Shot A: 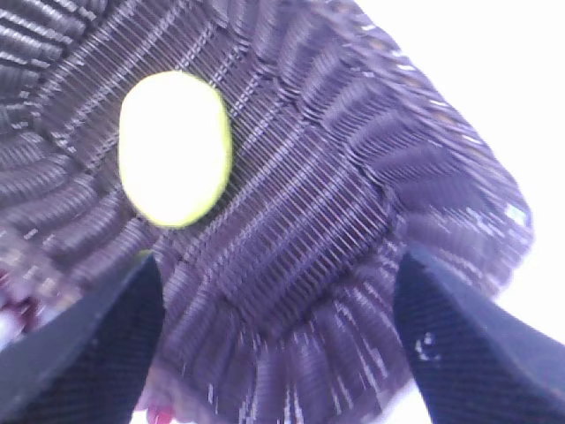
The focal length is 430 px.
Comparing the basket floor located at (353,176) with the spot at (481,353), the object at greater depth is the basket floor located at (353,176).
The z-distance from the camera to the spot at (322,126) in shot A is 27.6 centimetres.
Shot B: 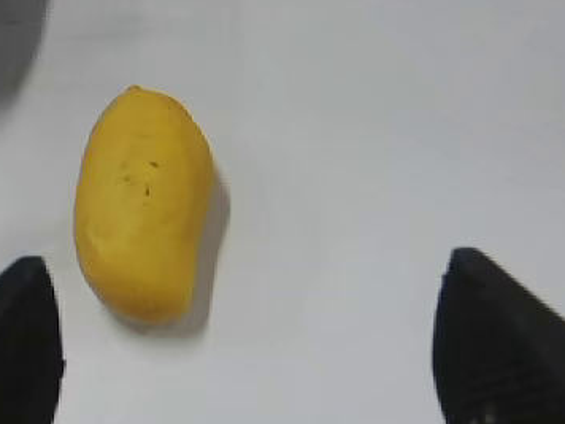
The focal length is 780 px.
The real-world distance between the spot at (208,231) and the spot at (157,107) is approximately 6.9 centimetres.
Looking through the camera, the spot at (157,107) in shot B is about 36.3 centimetres away.
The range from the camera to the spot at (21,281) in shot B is 10.8 centimetres.
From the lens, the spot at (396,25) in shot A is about 30.3 centimetres away.
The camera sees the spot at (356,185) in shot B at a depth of 41.1 centimetres.
